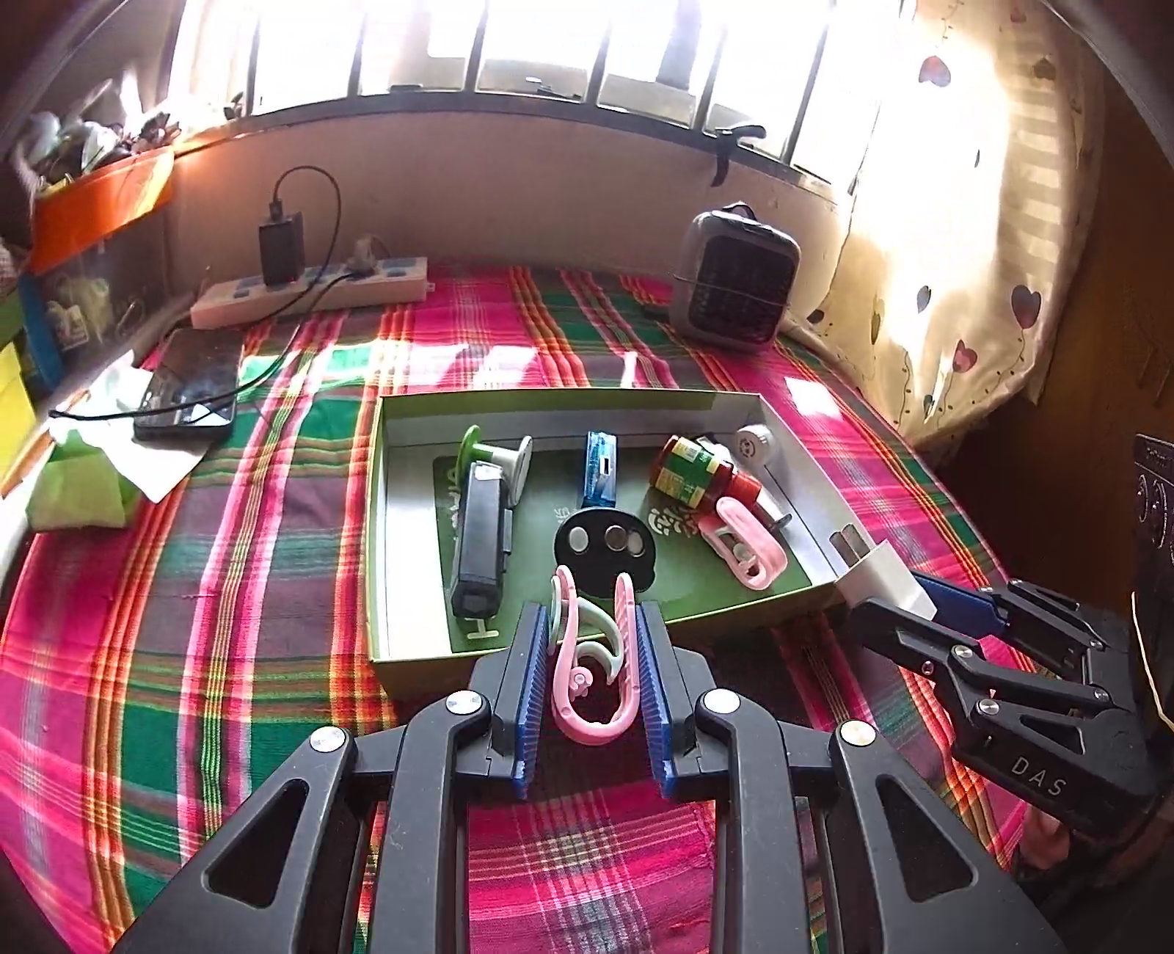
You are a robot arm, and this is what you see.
Prompt: Is the sign of range_to(the pink clip) minus range_to(the black disc) positive or negative?
Response: negative

Prompt: Does the pink clip fail to be nearer the lens than the power strip?
Response: no

Prompt: From the viewpoint of someone standing in front of the camera but facing toward the lens, on which side, left or right, does the power strip sit relative to the black disc?
Response: right

Prompt: Would a depth camera at this viewpoint give the power strip a lesser depth reading than the black disc?
Response: no

Prompt: If a text caption were centered exactly between the red-capped bottle at pixel x=699, y=470 and the power strip, on which side of the caption would the power strip be: left or right?
Response: left

